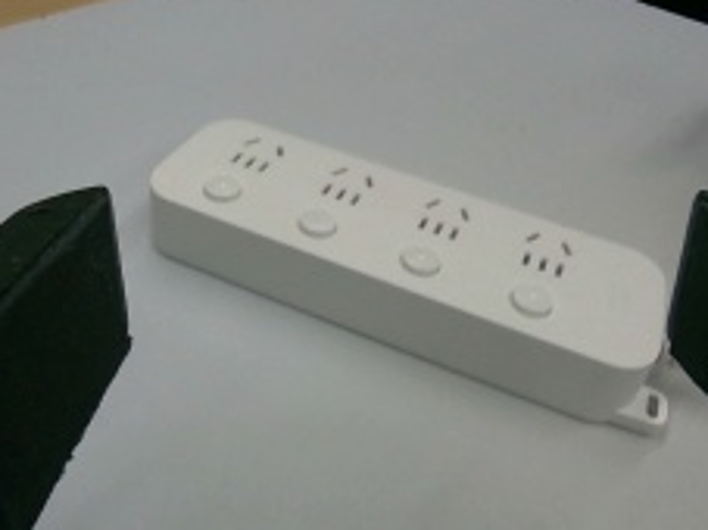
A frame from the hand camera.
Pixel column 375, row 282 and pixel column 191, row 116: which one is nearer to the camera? pixel column 375, row 282
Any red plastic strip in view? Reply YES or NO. NO
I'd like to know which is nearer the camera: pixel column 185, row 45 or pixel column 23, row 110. pixel column 23, row 110
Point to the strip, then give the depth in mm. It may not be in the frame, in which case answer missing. column 407, row 263, 249 mm
